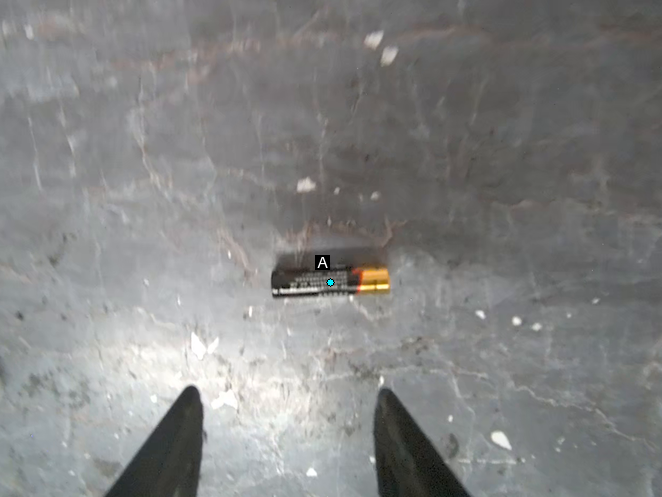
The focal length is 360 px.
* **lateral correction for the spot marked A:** right
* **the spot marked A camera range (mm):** 140
